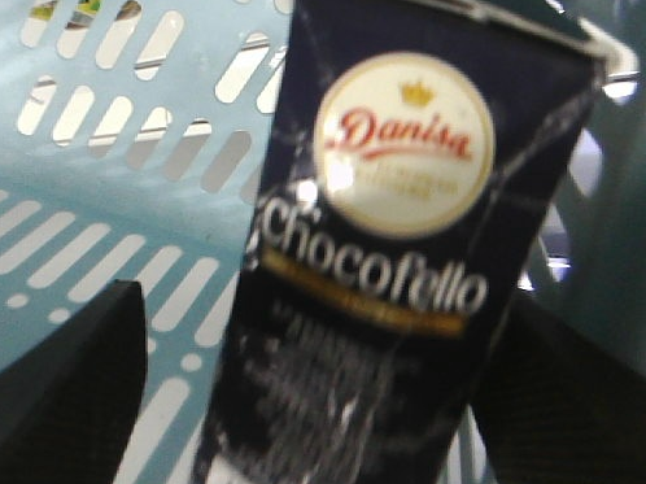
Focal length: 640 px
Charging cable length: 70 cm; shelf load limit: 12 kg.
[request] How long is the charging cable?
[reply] 70 cm
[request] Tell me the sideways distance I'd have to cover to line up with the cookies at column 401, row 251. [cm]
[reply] right by 1.3
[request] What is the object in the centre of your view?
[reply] It is a dark package of Danisa Chocofello.
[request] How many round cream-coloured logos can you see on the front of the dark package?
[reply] Just one
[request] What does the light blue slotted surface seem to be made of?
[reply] Plastic
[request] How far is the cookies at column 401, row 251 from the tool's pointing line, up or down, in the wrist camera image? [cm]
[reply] up by 2.9
